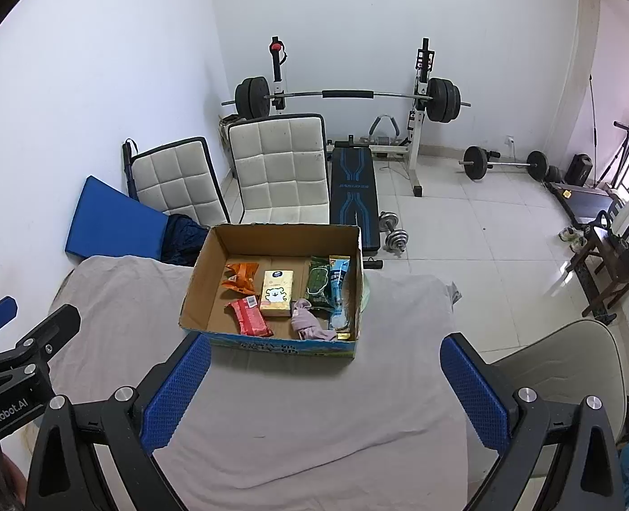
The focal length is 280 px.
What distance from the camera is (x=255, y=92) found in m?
1.43

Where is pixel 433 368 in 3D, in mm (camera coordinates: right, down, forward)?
(218, 209, 446)

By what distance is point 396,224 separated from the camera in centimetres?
153.9

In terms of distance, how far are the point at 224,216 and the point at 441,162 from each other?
177.6 cm

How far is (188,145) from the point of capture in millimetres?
914

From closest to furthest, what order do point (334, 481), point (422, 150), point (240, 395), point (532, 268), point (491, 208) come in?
1. point (334, 481)
2. point (240, 395)
3. point (532, 268)
4. point (491, 208)
5. point (422, 150)

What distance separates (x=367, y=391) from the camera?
43.6 centimetres

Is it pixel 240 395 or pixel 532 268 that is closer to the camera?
pixel 240 395

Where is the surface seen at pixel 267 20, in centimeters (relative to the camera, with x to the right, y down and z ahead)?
(-33.8, -154.9, 132.3)

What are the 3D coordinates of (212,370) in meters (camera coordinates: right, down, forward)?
(-0.198, 0.221, 0.476)

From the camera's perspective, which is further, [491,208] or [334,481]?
[491,208]

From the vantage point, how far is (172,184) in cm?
99.9

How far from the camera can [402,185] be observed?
184.7 centimetres

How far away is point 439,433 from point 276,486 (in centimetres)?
28.9

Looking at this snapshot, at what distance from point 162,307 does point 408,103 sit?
193.8 cm

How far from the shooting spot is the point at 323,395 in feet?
1.44

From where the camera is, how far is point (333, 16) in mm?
1288

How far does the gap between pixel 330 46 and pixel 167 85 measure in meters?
1.08

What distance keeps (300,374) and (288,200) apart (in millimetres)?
830

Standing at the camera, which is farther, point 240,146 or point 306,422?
point 240,146

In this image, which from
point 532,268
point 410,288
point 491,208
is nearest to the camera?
point 410,288

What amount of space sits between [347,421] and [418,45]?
6.714 ft

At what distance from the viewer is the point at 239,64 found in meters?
1.58
